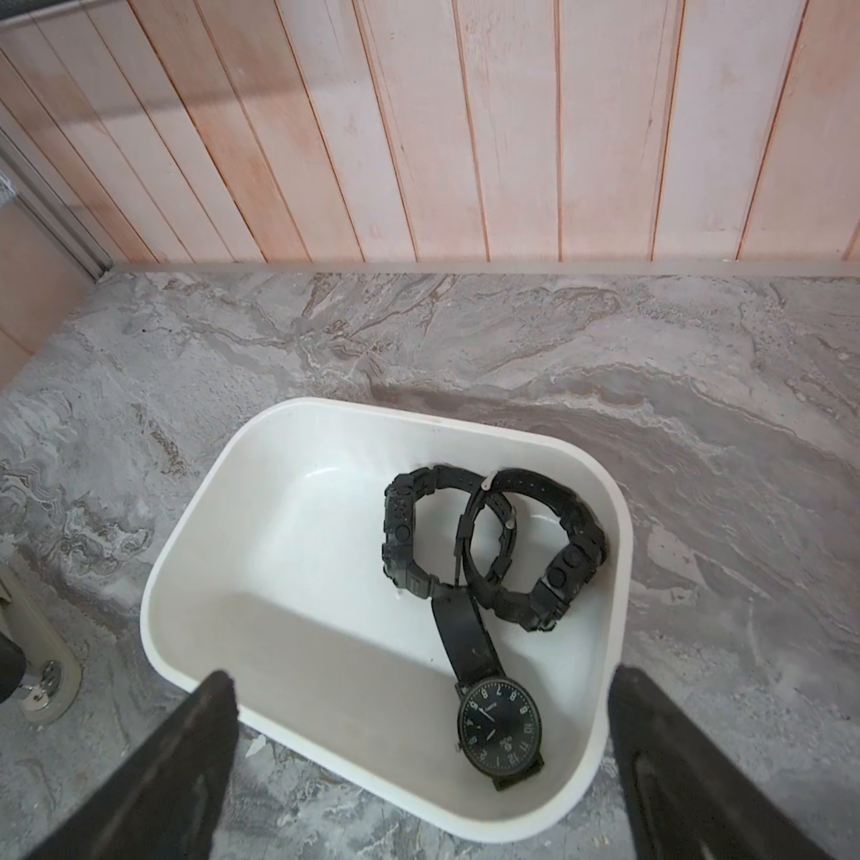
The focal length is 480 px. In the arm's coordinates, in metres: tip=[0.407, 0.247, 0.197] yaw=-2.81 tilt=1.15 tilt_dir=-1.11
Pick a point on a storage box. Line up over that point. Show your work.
Storage box: at (305, 595)
Where the gripper would land: (527, 776)
Error right in the picture ≈ -0.134 m
Error up in the picture ≈ 0.093 m
Picture right, in the arm's axes = (cos(yaw), sin(yaw)) = (cos(-2.81), sin(-2.81)) = (-0.946, -0.326)
Picture up, in the arm's axes = (-sin(yaw), cos(yaw)) = (0.326, -0.946)
Move = error right × picture right + error up × picture up = -0.134 × (-0.946, -0.326) + 0.093 × (0.326, -0.946) = (0.157, -0.044) m
Goal = tip + move = (0.407, 0.247) + (0.157, -0.044) = (0.564, 0.203) m
Distance to move = √(0.157² + (-0.044)²) = 0.163 m
Lined up already (within 0.02 m)? 0.163 ≥ 0.02, so no
